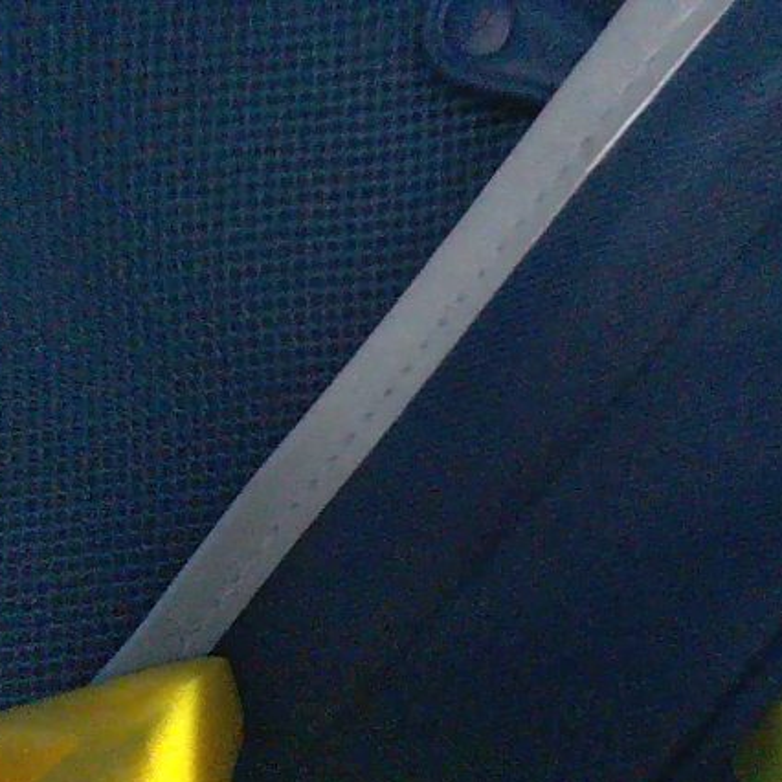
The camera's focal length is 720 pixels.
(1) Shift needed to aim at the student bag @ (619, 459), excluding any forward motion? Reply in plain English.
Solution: 17 millimetres right and 30 millimetres up to line up with the student bag @ (619, 459).
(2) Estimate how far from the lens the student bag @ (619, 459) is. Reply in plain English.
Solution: That's 90 millimetres.
